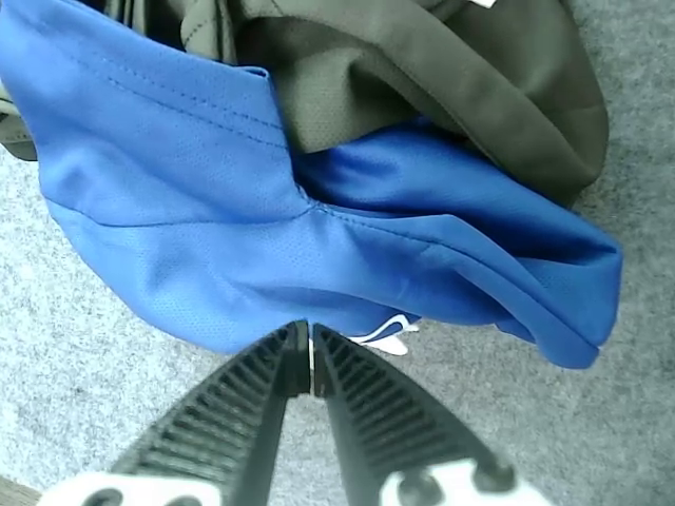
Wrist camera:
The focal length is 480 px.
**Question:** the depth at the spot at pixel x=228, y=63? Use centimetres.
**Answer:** 13.3

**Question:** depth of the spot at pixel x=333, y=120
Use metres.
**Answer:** 0.147

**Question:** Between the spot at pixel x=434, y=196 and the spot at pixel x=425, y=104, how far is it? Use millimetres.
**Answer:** 30

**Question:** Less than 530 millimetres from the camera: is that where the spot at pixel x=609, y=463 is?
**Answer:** Yes.

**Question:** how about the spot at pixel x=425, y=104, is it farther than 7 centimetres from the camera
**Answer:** Yes.

